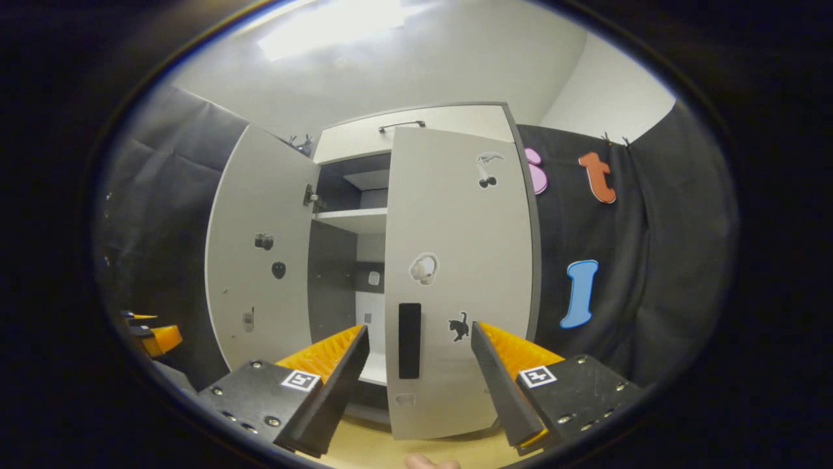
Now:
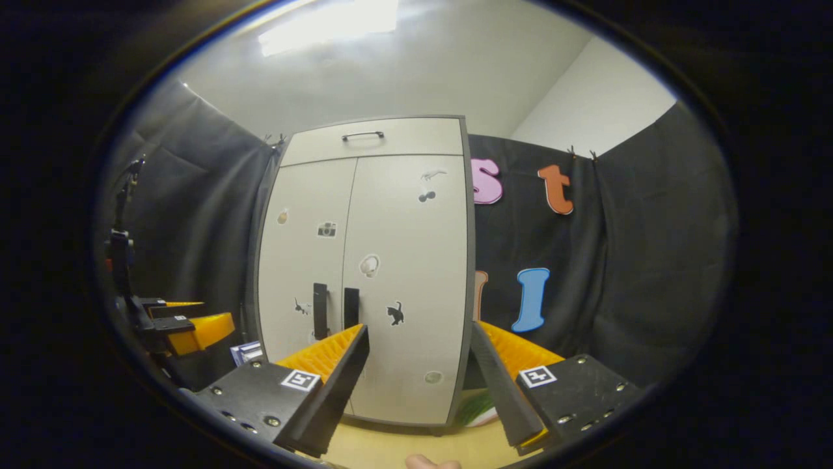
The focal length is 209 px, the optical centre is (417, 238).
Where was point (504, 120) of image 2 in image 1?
[530, 109]
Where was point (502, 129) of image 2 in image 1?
[529, 119]
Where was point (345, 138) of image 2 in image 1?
[382, 129]
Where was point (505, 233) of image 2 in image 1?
[554, 225]
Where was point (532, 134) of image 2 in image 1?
[561, 123]
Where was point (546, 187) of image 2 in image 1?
[588, 175]
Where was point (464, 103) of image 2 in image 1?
[487, 93]
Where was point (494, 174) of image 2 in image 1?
[537, 164]
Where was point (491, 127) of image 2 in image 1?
[522, 117]
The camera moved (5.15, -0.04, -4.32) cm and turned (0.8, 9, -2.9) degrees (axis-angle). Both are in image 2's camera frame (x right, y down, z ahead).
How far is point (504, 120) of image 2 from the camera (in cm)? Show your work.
Same point in image 1: (530, 109)
Lens distortion: too large to triangulate
Depth by eye ≈ 164.0 cm
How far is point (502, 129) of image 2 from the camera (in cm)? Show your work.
Same point in image 1: (529, 119)
Lens distortion: too large to triangulate
Depth by eye ≈ 178.2 cm
